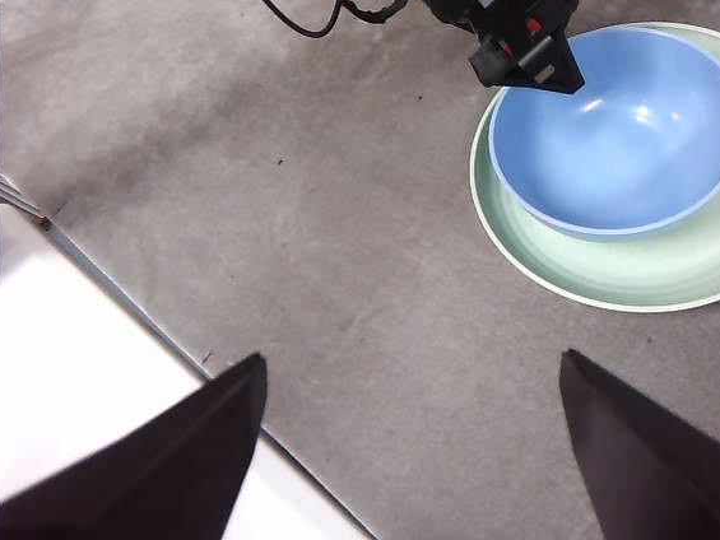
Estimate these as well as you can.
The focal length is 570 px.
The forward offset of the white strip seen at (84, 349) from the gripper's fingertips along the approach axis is 10.4 inches.
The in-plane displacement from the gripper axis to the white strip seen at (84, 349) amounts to 9.6 inches left and 6.5 inches down.
